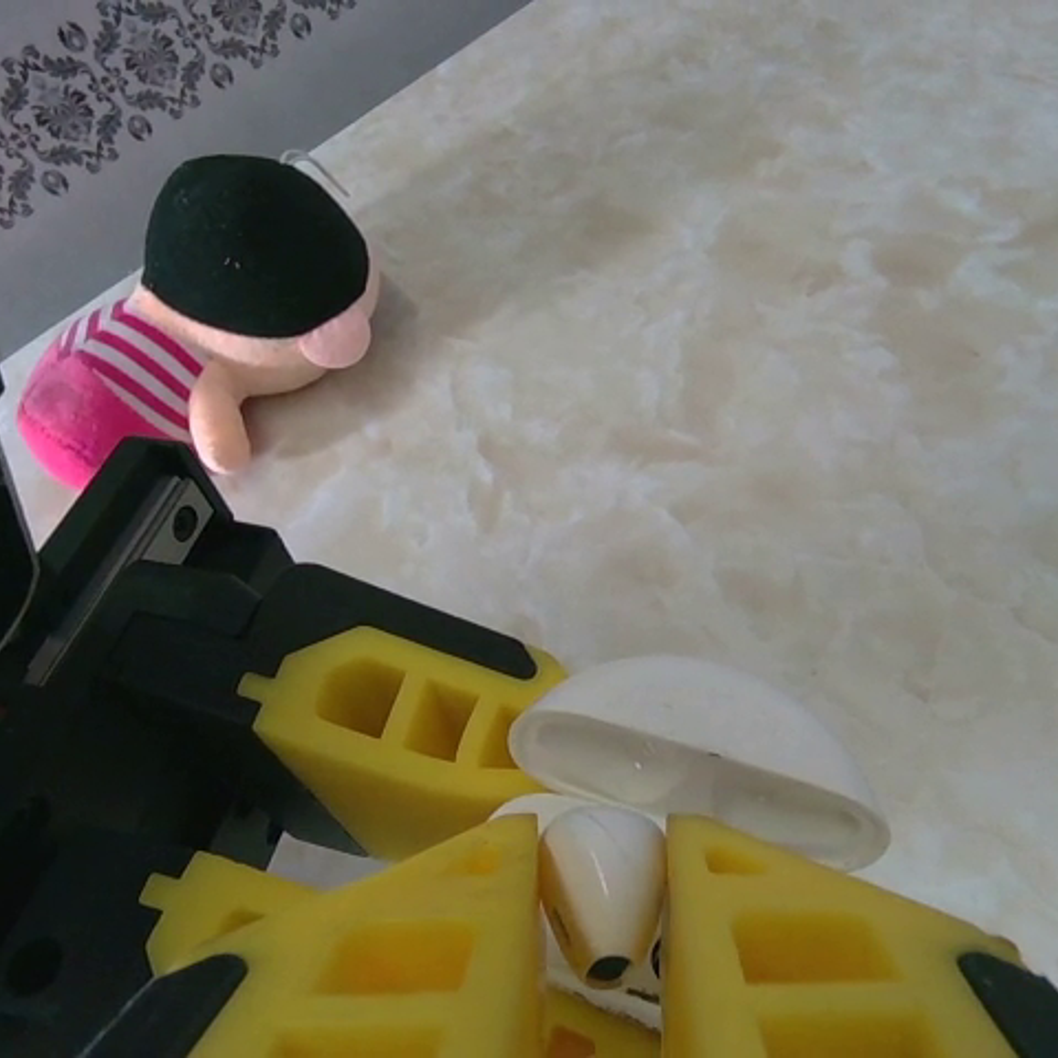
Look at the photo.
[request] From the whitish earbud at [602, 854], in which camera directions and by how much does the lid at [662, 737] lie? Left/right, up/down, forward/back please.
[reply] Right: 0.7 cm; up: 0.7 cm; forward: 1.9 cm
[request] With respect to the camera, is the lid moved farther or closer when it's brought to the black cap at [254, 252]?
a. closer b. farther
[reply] b
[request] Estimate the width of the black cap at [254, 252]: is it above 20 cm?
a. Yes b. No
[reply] b
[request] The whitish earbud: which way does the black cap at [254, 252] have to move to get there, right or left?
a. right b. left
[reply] a
